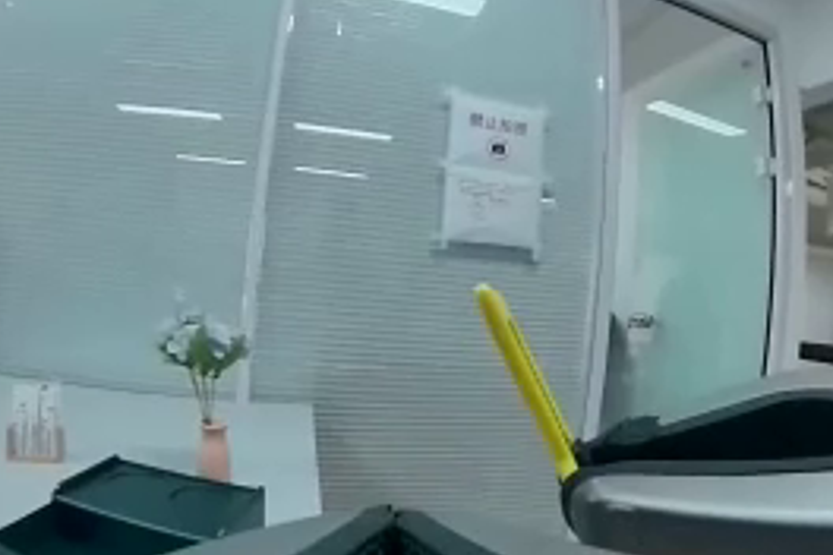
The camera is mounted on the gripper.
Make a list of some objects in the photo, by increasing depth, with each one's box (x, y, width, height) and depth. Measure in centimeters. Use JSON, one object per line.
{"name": "pink flower vase", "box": [196, 419, 34, 63], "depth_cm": 69.5}
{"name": "small white card", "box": [6, 382, 60, 82], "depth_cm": 71.4}
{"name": "white paper sign", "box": [439, 164, 104, 91], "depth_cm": 145.7}
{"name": "white paper sign", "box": [448, 91, 101, 89], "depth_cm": 146.7}

